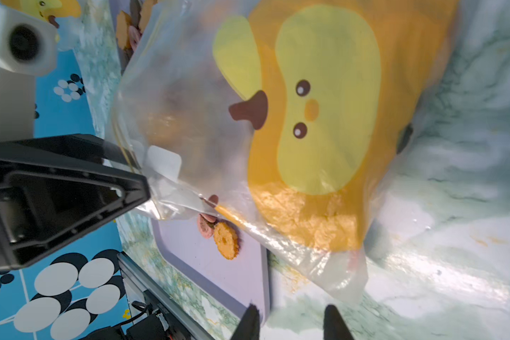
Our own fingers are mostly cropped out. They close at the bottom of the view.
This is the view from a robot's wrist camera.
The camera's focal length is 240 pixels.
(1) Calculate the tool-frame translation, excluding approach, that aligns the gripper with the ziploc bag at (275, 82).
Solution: left by 6 millimetres / up by 78 millimetres
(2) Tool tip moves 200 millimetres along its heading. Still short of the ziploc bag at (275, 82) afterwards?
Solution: no
